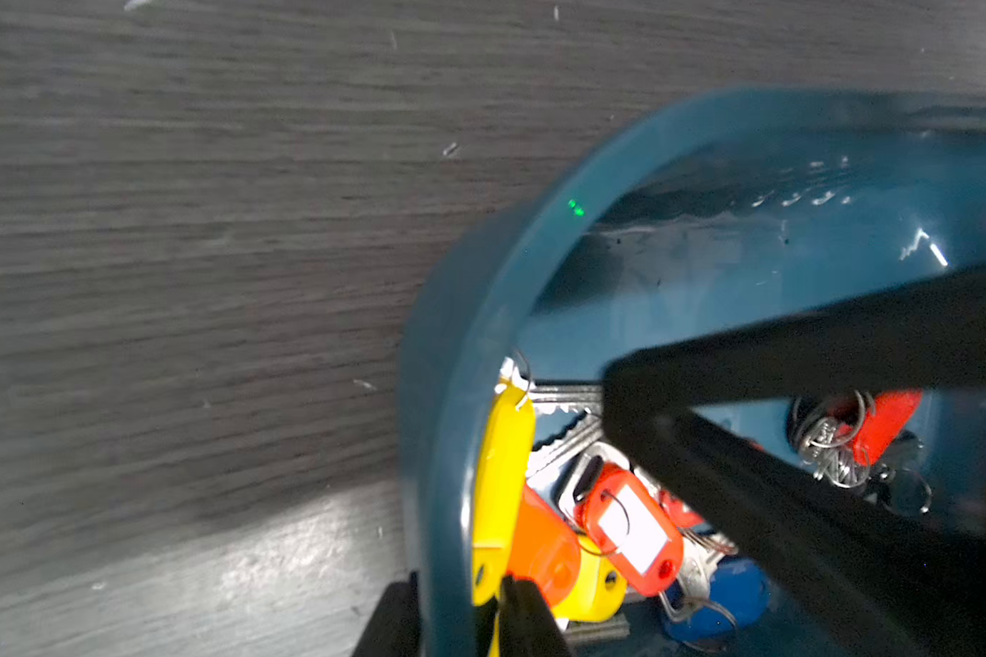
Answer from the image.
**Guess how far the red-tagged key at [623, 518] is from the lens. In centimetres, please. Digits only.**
13

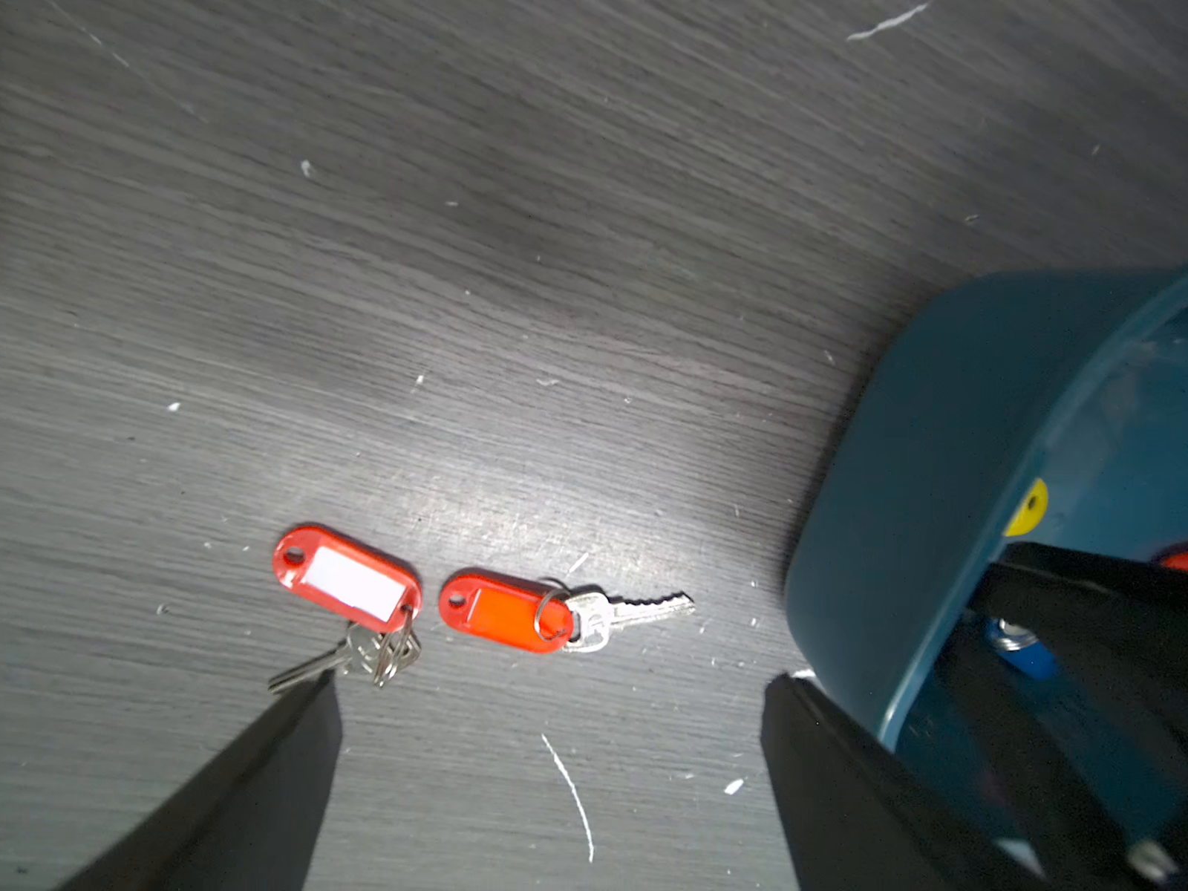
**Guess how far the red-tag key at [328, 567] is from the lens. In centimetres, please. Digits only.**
16

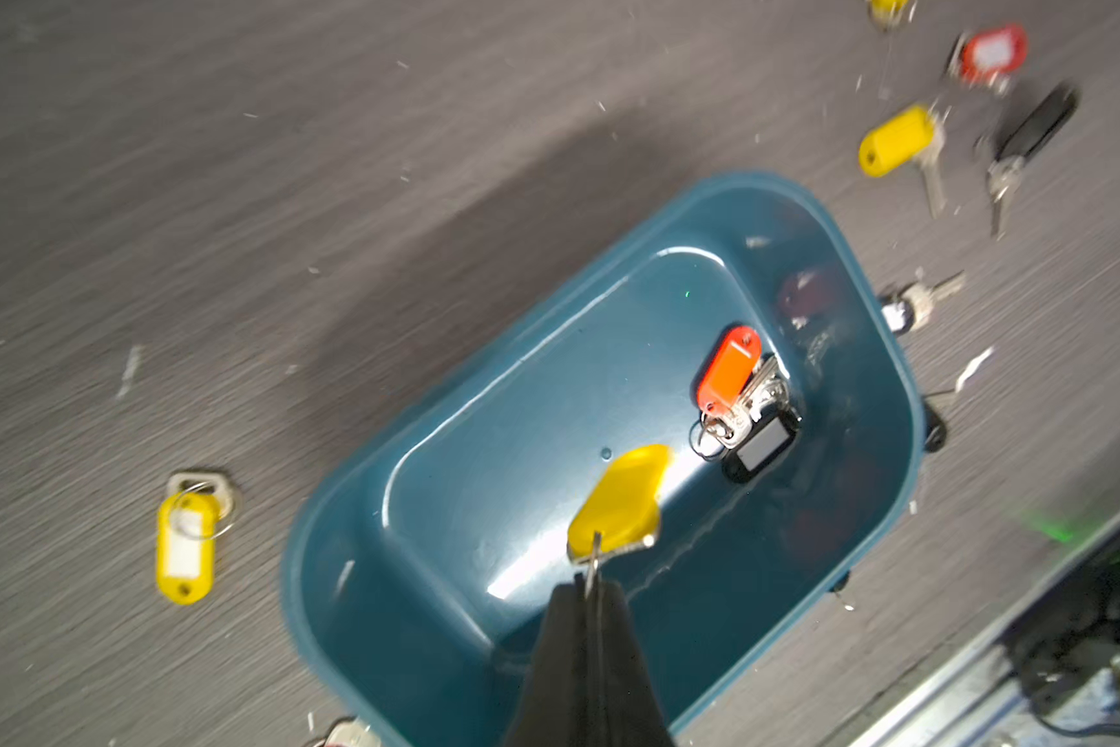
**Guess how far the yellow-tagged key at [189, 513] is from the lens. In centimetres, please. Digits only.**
19

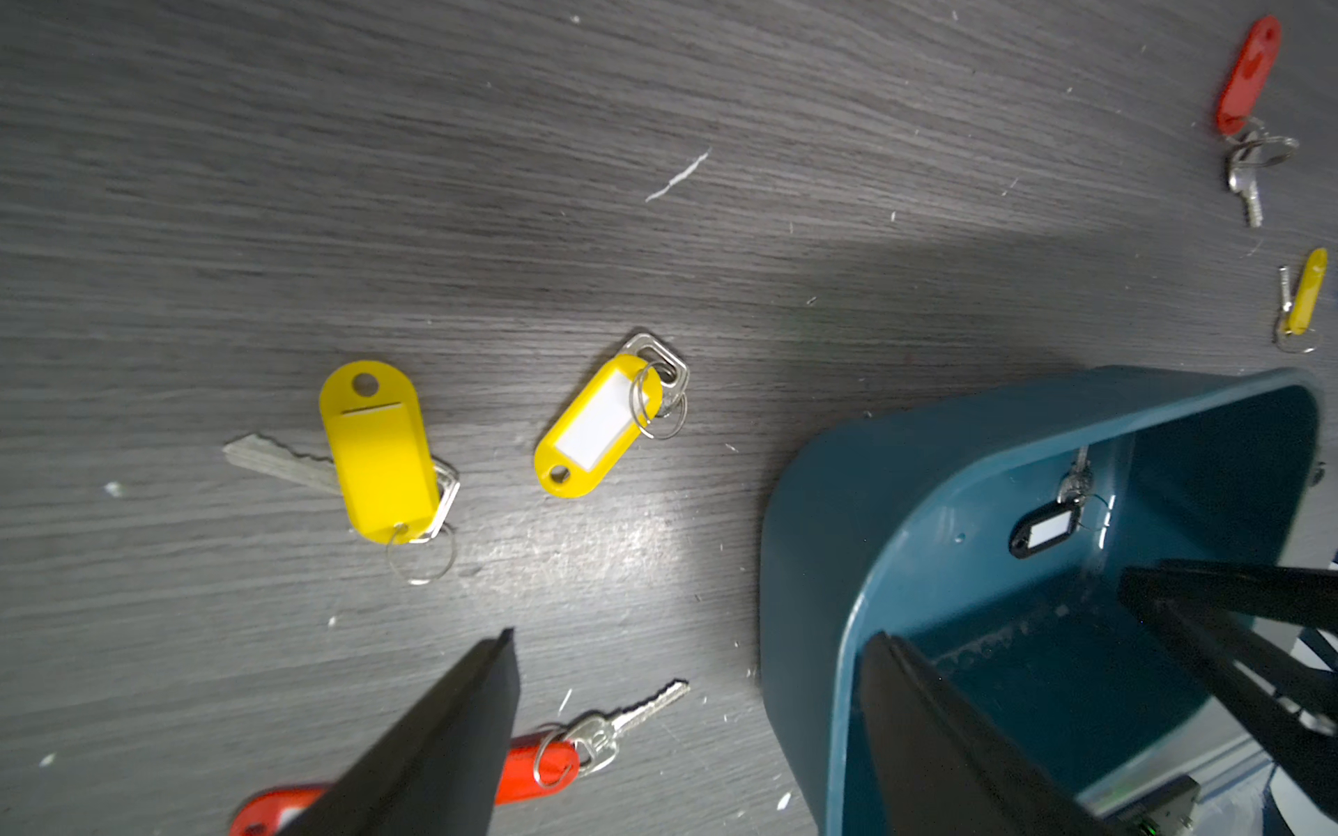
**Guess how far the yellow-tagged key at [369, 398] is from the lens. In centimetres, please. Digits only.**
12

